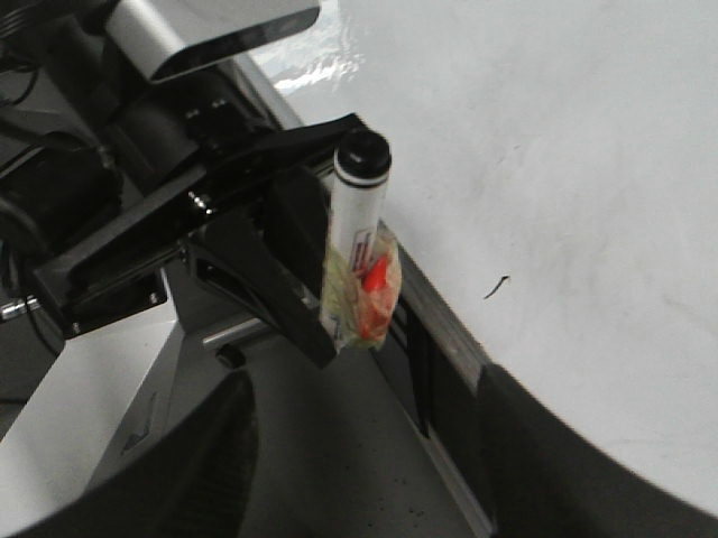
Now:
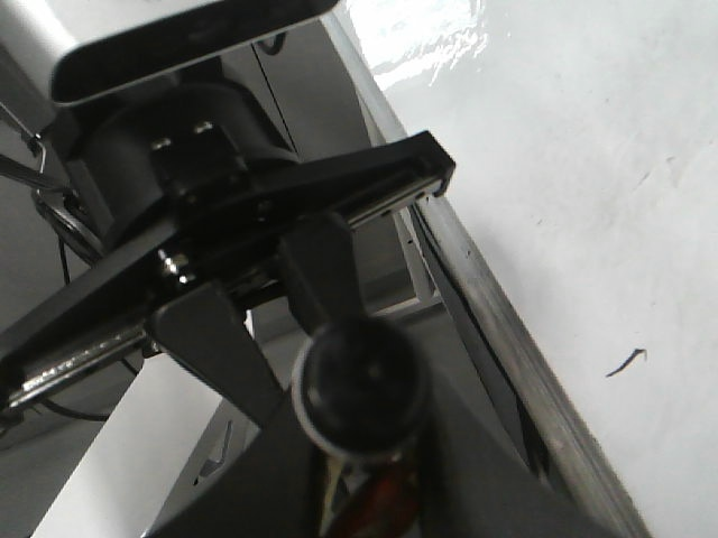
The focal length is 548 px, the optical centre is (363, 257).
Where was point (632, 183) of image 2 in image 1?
[493, 164]
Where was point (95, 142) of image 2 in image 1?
moved
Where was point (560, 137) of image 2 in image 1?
[441, 134]
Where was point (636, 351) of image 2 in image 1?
[503, 278]
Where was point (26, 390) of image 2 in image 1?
moved
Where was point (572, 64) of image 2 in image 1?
[446, 80]
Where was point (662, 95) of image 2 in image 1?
[509, 104]
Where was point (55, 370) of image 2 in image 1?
moved
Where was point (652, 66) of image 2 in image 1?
[502, 84]
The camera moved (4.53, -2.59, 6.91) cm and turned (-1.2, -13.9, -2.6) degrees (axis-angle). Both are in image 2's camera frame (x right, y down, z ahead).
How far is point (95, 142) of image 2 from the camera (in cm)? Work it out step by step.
In image 1: it moved, so can't triangulate
Depth ≈ 16.9 cm
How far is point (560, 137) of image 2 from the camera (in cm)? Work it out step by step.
In image 1: (441, 134)
Lens distortion: small
Corrected for the turn = (441, 134) rotated by (1.2, 13.9, 2.6) degrees = (592, 120)
Disparity in x = 592 − 560 = 32 px
Pixels from centre = 592 − 363 = 229 px
Depth = (focal length × move right − pixels from centre × move ahead) / disparity = (548 × 4.53 − 229 × 6.91) / 32 = (2482.44 − 1582.39) / 32 = 900.05 / 32 = 28.1 cm
